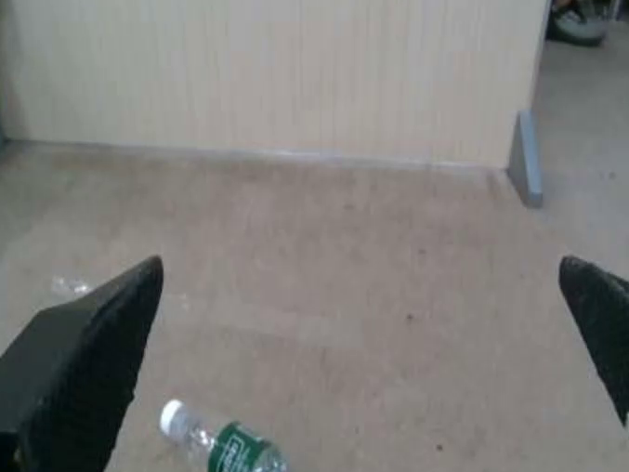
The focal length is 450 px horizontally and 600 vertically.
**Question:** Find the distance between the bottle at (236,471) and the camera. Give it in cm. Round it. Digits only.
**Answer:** 45

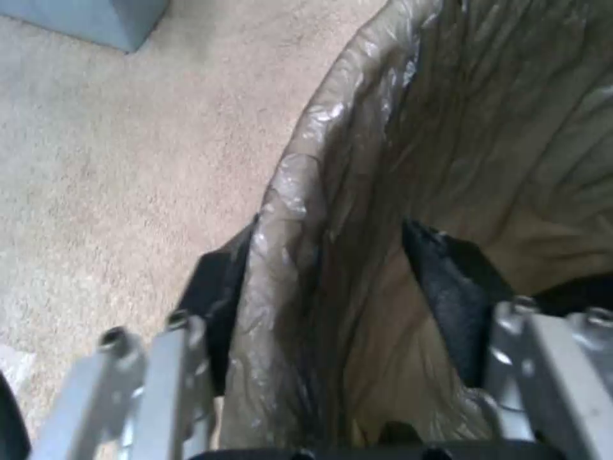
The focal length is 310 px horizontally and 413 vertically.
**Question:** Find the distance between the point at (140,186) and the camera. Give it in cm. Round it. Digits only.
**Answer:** 39

